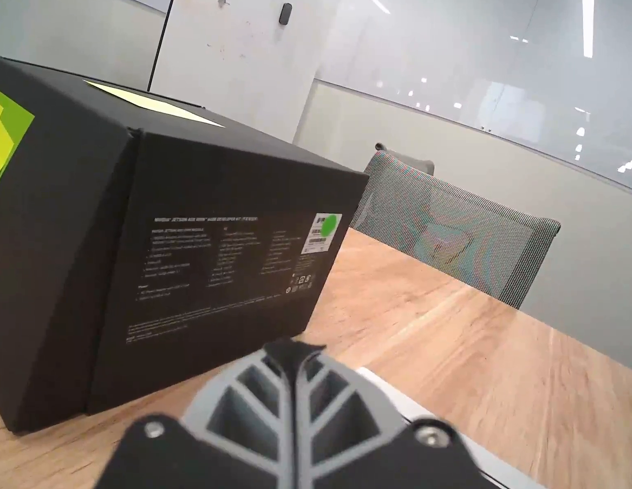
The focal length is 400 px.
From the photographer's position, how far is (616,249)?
1971 mm

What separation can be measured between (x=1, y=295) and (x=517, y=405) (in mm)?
432

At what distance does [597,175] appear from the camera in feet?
6.581

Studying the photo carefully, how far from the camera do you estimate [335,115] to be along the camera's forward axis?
2.828 m

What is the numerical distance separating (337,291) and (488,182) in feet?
6.928

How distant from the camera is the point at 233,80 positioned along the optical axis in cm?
222.4

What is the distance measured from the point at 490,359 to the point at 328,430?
0.447m

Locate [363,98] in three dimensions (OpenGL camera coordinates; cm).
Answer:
(33.2, 100.9, -270.5)

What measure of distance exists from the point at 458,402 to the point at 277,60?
2448 millimetres

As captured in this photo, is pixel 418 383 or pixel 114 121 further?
pixel 418 383

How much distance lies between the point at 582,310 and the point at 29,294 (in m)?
2.498

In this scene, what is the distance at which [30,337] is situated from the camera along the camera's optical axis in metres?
0.159

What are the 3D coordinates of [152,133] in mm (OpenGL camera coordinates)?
(-65, 45, -152)

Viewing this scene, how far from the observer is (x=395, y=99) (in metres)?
2.581

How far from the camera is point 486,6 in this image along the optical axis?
2.238m

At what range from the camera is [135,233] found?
0.166 m

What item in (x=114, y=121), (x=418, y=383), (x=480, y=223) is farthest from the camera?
(x=480, y=223)

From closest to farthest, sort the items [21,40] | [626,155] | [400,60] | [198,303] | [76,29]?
[198,303]
[21,40]
[76,29]
[626,155]
[400,60]

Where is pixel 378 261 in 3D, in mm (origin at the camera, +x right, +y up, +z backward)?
(108, -28, -686)

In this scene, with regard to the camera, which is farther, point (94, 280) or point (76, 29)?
point (76, 29)

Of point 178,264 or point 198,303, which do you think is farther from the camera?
point 198,303

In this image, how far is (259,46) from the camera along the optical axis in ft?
7.405

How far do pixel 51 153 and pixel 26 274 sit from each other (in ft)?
0.193
